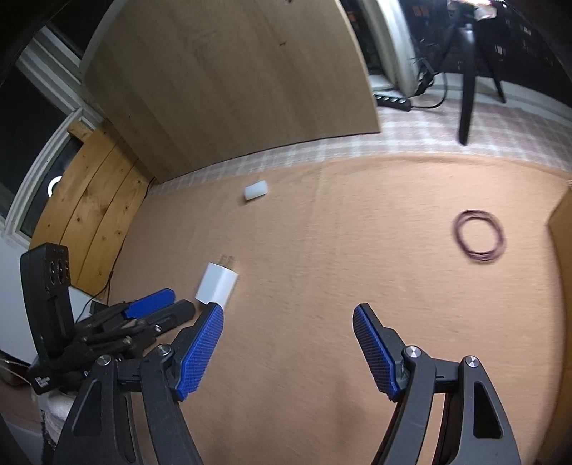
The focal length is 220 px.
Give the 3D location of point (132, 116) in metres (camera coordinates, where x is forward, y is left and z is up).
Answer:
(0.307, 0.314, 0.269)

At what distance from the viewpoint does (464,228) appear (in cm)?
14.2

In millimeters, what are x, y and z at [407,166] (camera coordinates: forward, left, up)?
(192, -124, 84)

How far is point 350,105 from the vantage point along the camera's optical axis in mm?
217

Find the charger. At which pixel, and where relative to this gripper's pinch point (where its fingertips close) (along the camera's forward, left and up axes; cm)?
[216, 285], offset (8.4, 7.2, -0.1)

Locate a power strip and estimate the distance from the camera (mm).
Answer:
(393, 101), 236 mm

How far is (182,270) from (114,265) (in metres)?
0.32

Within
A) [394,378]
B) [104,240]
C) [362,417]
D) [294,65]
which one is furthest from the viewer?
[104,240]

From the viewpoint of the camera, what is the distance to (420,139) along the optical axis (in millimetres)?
202

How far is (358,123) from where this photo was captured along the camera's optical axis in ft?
0.77

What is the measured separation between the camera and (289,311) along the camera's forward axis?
0.607 feet

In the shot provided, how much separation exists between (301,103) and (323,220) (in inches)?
6.26

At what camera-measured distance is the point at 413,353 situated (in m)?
0.07

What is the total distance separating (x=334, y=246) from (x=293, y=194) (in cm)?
8.4

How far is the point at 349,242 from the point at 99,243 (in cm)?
61.4

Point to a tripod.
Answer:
(467,71)

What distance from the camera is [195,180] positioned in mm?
382

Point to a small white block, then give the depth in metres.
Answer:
(256, 190), 0.268 metres

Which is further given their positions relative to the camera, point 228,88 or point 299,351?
point 228,88

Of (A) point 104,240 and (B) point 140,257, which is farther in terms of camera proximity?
(A) point 104,240

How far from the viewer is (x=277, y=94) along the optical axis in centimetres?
23.2
